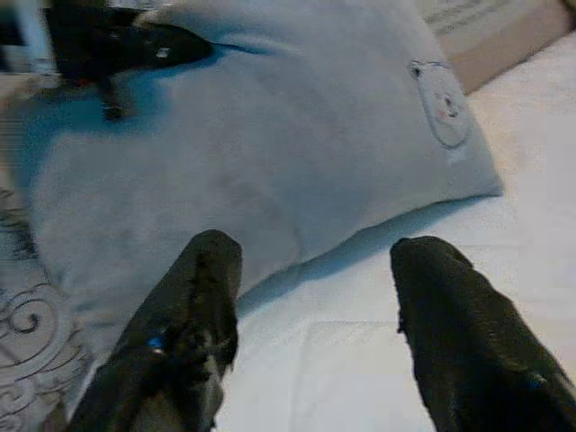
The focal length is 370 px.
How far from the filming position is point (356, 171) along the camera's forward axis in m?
0.315

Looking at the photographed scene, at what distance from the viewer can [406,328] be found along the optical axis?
0.087 m

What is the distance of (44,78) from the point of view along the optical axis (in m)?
0.262

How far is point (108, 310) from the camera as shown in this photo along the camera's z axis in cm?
26.6

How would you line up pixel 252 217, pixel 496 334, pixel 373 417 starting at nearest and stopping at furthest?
1. pixel 496 334
2. pixel 373 417
3. pixel 252 217

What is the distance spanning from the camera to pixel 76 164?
0.256 metres

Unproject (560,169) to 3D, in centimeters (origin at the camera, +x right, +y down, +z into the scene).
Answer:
(29.2, -4.8, 39.1)

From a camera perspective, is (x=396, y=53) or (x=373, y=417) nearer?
(x=373, y=417)

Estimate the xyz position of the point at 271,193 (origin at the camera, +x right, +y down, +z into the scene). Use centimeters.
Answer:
(-1.4, -1.6, 28.7)

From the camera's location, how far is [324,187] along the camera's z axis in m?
0.306

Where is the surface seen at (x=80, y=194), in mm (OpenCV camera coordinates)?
(-148, -14, 255)

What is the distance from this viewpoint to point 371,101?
31.5cm

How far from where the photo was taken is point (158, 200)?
10.20 inches

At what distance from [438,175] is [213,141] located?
21.8 cm

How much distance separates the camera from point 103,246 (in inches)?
10.05

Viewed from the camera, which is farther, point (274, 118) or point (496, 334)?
point (274, 118)

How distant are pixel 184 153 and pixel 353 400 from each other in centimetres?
20.4

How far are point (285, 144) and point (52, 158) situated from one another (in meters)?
0.169

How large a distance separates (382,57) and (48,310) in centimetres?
35.1

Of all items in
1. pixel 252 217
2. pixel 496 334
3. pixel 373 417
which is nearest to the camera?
pixel 496 334

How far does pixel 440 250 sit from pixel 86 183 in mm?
249

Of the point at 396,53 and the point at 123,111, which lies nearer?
the point at 123,111

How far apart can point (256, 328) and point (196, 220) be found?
101 millimetres
